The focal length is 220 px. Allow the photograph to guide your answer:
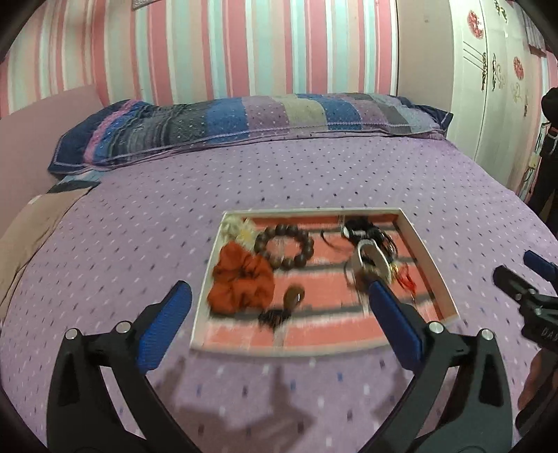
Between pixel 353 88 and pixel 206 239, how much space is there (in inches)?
59.98

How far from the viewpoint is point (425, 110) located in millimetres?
986

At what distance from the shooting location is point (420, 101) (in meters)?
1.078

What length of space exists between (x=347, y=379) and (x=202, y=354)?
172mm

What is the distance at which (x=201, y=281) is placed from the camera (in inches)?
11.91

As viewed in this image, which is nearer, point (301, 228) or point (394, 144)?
point (301, 228)

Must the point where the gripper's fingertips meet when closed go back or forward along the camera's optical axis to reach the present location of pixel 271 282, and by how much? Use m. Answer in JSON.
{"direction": "forward", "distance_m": 0.146}

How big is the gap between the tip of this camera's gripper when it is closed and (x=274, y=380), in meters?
0.151

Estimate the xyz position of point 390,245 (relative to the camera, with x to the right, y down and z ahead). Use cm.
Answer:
(18.5, 3.9, 32.0)

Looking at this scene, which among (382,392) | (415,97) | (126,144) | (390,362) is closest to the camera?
(382,392)

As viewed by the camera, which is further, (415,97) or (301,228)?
(415,97)

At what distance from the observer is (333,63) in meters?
1.164

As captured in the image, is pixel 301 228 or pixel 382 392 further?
pixel 301 228

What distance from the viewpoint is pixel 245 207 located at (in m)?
0.440

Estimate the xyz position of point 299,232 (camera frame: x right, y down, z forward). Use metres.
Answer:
(0.035, 0.017, 0.358)

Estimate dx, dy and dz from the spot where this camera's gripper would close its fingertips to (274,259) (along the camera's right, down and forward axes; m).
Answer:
(-0.006, 0.020, 0.182)

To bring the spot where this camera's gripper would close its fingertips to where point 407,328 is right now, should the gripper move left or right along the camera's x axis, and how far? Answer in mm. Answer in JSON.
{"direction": "right", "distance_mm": 52}

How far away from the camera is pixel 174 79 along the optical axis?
110.0cm

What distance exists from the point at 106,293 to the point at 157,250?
0.133 m

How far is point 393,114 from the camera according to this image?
0.912m

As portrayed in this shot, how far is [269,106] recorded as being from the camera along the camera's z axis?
81.8 cm

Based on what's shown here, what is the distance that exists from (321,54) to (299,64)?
17.9 cm

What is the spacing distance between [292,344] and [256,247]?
0.523 ft

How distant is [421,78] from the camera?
971 mm

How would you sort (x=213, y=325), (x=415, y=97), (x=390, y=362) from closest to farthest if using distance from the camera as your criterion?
(x=390, y=362) < (x=213, y=325) < (x=415, y=97)

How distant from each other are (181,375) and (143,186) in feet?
1.866

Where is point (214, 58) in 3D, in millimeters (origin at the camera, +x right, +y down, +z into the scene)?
(-422, -1072, 1065)
